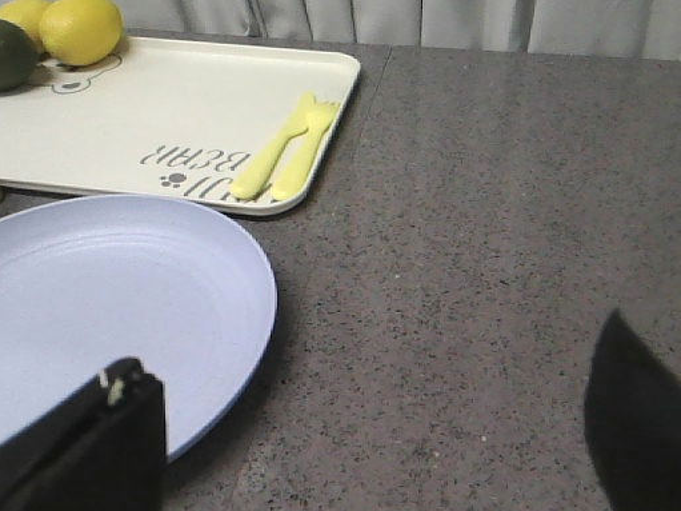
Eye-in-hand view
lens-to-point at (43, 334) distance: 392 mm
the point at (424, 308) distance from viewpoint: 400 mm
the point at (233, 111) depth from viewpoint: 586 mm
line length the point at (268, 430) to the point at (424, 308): 120 mm
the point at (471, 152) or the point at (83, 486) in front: the point at (83, 486)
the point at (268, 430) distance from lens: 341 mm
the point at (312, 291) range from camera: 415 mm
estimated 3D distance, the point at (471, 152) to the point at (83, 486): 476 mm
